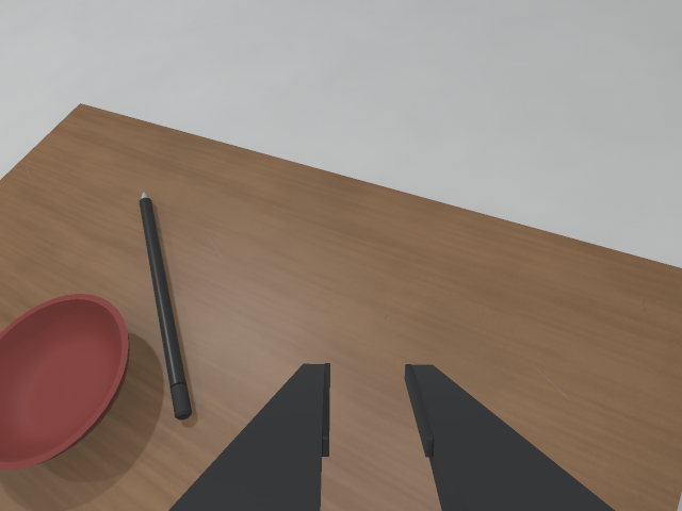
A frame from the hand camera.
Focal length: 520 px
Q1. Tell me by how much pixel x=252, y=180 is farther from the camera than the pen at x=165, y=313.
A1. 5 cm

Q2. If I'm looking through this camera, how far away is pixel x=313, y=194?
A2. 27 cm

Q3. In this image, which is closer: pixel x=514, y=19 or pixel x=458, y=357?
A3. pixel x=458, y=357

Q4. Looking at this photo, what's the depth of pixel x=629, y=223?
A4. 22 cm

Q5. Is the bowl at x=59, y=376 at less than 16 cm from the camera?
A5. no

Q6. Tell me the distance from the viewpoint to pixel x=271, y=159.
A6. 30 cm

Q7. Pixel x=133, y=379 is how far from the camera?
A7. 24 cm

